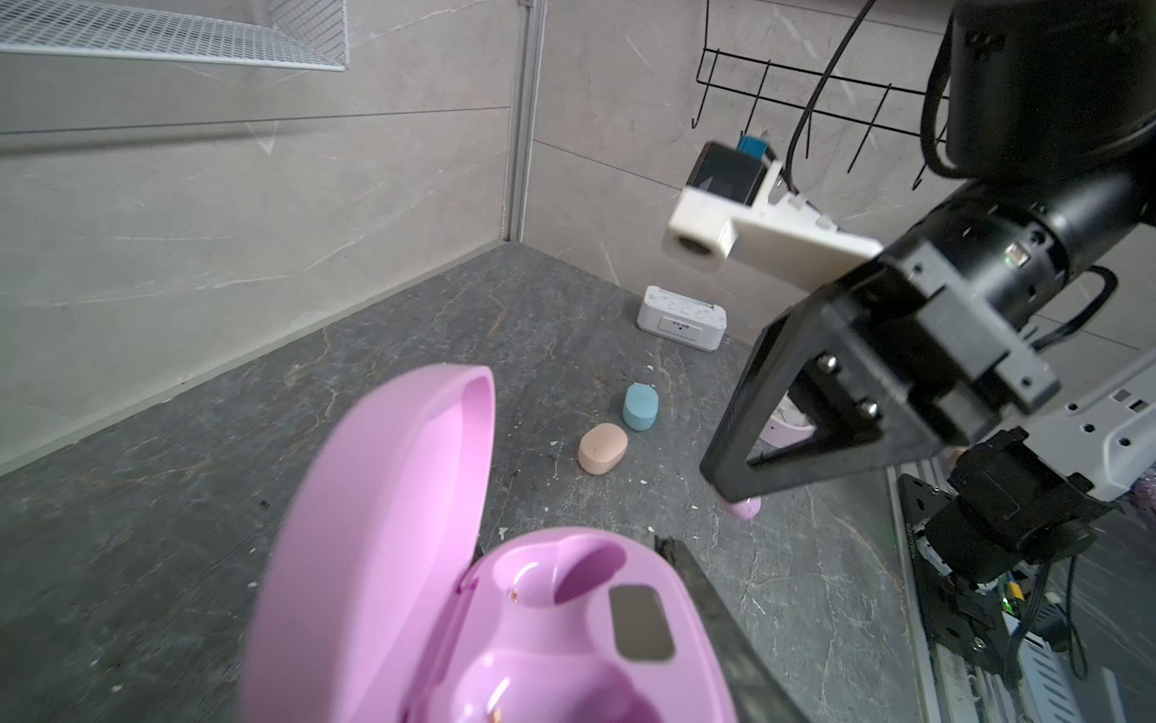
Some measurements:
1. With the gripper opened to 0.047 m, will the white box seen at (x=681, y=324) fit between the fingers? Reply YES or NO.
NO
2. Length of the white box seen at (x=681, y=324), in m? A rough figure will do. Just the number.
0.14
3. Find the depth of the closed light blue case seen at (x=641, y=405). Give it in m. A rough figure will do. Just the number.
0.49
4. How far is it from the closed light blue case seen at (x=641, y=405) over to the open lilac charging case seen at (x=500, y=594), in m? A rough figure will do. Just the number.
0.43
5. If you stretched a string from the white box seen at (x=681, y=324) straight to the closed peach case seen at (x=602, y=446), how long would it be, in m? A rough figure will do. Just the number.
0.29
